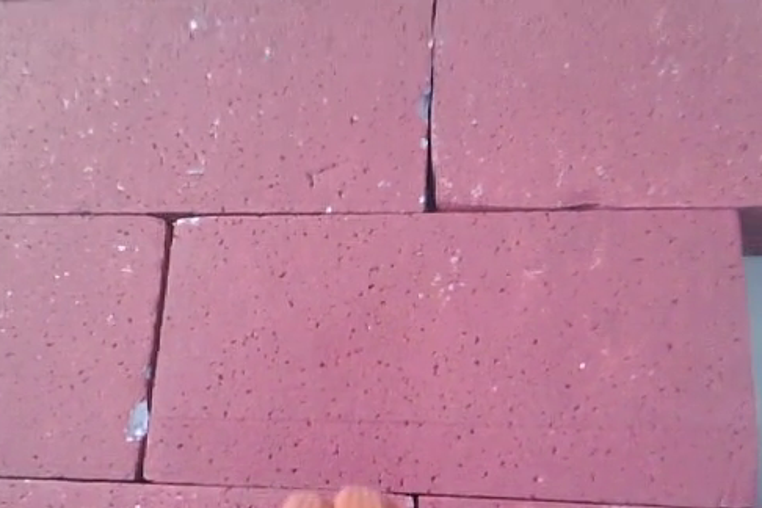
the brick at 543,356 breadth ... 5 inches
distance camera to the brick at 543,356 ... 12 inches
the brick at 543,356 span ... 9 inches
